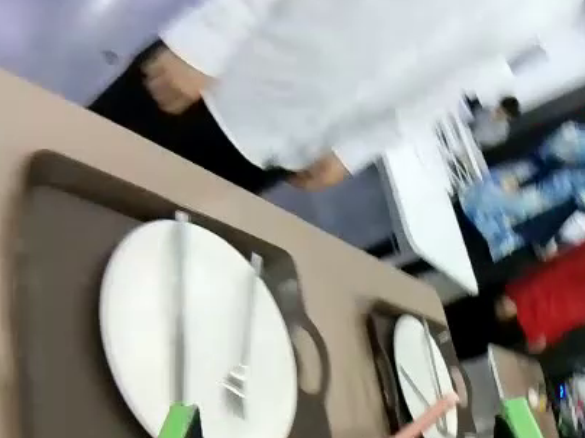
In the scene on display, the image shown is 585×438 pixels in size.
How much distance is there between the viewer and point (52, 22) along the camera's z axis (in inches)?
66.58

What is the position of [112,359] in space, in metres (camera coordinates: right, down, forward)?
(-0.145, 0.108, 0.391)

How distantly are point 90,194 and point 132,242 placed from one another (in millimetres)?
61

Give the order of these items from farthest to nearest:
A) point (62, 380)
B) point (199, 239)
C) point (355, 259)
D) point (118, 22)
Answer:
point (118, 22)
point (355, 259)
point (199, 239)
point (62, 380)

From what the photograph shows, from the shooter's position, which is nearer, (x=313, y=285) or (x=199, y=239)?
(x=199, y=239)

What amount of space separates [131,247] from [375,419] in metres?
0.48

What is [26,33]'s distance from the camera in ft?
5.12

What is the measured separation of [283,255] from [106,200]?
264 mm

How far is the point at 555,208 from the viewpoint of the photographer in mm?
1929

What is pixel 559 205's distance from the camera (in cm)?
191.7

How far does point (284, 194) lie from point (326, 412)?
1.92m

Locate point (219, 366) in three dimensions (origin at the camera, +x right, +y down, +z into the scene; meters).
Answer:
(-0.075, 0.147, 0.511)

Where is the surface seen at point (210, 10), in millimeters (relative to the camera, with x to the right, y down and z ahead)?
(-103, -257, 611)

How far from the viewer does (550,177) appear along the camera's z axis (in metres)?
1.97

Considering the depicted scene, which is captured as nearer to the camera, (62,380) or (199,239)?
(62,380)

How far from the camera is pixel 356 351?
2.567 feet

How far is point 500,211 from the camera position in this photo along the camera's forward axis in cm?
204.3

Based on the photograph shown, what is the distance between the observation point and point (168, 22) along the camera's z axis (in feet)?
7.63

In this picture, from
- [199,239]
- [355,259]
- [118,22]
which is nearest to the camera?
[199,239]

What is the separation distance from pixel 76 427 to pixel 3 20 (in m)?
1.60

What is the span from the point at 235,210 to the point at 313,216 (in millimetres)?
2044

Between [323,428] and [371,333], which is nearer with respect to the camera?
[323,428]

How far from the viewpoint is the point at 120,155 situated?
0.54 metres
